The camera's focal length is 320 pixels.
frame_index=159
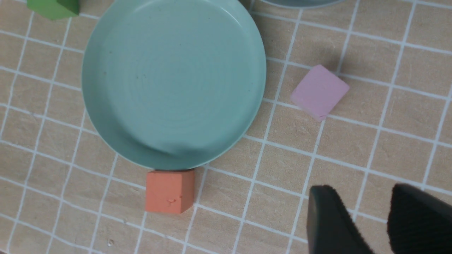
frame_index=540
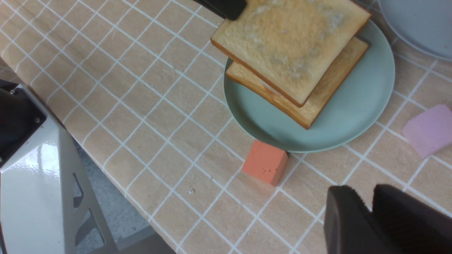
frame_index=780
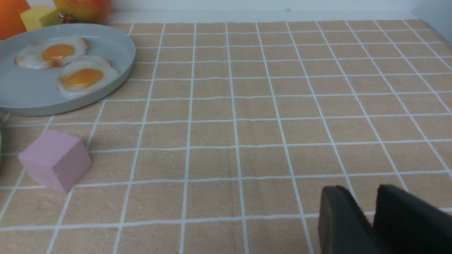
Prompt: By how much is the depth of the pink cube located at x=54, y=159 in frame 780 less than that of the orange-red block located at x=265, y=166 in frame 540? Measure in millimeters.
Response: 71 millimetres

